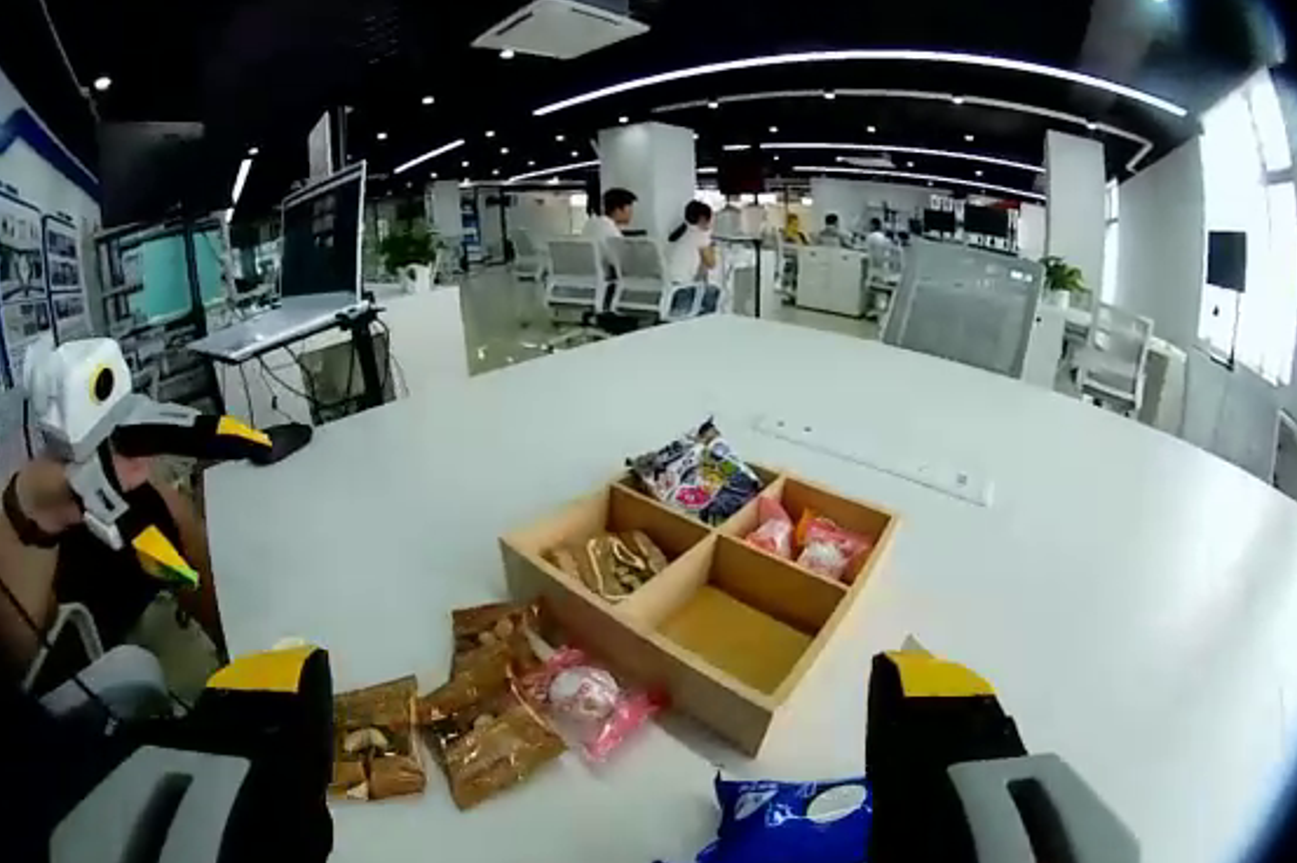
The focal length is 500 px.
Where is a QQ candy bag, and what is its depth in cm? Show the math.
Location: (695, 470)
Opposite edges: (664, 504), (727, 448)
Size in the image = sqrt((727 - 664)^2 + (504 - 448)^2) = 84 px
Physical size: about 6.6 cm
Depth = focal length * physical size / size in the image = 500 * 6.6 / 84 = 39.3 cm
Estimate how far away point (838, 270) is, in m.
4.70
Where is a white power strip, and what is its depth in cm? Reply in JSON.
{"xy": [868, 460], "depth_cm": 48.1}
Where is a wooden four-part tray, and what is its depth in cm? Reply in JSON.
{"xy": [758, 723], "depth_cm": 19.3}
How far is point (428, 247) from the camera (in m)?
2.04
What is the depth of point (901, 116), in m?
4.09
